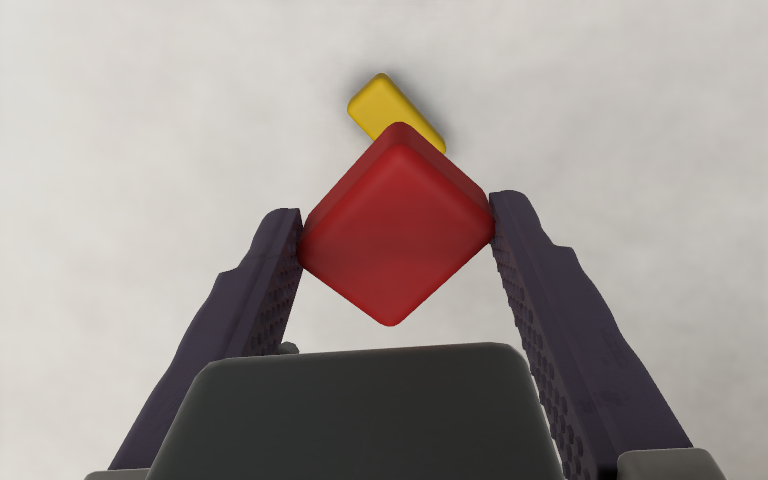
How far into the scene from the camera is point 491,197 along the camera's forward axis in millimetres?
159

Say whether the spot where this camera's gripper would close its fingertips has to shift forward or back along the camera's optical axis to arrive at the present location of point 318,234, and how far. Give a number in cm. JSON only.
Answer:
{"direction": "back", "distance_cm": 1.8}

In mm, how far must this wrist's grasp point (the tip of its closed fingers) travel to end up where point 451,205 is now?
29

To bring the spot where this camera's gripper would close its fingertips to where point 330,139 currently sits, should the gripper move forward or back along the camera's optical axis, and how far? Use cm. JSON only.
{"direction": "forward", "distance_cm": 16.7}

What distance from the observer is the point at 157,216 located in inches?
14.24

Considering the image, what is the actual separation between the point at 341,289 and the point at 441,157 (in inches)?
1.91

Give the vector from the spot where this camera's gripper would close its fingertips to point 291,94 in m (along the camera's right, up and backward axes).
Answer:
(-0.059, 0.082, -0.155)

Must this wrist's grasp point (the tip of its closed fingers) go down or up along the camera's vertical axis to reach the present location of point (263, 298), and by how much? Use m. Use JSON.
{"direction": "down", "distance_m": 0.018}

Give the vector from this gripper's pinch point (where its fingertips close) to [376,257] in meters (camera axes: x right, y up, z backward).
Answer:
(-0.006, -0.010, 0.017)

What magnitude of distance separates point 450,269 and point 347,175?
41mm

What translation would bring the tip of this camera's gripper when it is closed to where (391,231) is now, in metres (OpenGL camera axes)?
(-0.002, -0.003, 0.021)

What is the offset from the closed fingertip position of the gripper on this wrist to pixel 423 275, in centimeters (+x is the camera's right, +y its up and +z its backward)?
(0.8, -1.5, 1.5)

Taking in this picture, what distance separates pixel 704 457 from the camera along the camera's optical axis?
2.82 inches

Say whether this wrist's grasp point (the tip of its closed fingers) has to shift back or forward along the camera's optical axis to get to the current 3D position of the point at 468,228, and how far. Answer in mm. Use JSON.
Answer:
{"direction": "back", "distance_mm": 22}

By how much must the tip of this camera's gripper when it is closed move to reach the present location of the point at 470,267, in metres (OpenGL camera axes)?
(0.057, -0.024, -0.209)

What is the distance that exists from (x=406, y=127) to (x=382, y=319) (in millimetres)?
57

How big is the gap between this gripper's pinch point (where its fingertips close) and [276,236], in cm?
3.9

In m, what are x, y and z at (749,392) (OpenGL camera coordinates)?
(0.289, -0.121, -0.427)

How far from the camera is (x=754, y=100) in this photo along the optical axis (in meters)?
0.322

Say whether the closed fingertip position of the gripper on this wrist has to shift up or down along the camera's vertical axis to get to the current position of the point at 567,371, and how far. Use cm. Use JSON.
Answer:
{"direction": "down", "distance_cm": 2.7}
